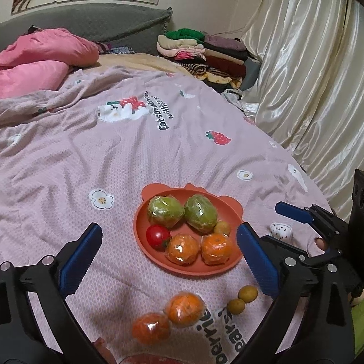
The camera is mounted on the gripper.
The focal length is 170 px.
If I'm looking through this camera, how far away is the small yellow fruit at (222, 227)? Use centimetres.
23.1
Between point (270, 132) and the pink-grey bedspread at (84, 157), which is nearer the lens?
pink-grey bedspread at (84, 157)
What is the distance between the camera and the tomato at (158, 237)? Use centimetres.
19.8
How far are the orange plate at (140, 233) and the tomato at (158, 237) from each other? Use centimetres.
2.3
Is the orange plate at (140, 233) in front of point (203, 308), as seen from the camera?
nope
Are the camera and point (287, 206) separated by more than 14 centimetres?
yep
